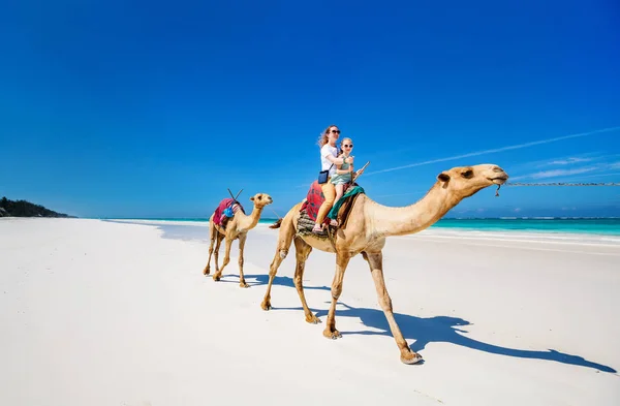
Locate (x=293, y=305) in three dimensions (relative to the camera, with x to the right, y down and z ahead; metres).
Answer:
(-0.32, 2.02, 6.09)

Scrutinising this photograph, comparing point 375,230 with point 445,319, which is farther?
point 445,319

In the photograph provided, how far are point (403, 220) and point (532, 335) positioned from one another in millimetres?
2840

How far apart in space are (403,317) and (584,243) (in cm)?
1834

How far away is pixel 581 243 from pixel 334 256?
15.0 metres

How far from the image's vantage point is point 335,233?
4406 mm

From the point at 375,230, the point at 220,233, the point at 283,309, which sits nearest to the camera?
the point at 375,230

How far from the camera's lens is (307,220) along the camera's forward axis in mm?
4980

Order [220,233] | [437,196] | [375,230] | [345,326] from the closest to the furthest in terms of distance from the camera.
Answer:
[437,196], [375,230], [345,326], [220,233]

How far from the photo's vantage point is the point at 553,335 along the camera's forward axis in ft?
14.5

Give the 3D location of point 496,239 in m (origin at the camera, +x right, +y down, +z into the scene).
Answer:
(12.73, 2.47, 21.06)

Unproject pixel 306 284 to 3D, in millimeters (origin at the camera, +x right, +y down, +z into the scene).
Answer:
(-93, 2094, 7914)

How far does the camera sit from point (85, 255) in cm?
1073

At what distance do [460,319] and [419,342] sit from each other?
139 centimetres

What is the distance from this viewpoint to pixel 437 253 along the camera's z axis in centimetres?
1320

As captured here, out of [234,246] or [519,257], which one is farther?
[234,246]

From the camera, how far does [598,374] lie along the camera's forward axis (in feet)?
10.9

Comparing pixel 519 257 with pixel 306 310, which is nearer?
pixel 306 310

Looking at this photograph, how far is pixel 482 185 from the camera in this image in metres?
2.96

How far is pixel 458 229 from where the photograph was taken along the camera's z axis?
34.8 meters

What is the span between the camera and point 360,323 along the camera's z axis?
5.03 metres

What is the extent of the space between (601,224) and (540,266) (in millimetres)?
51639

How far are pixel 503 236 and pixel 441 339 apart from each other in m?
23.9
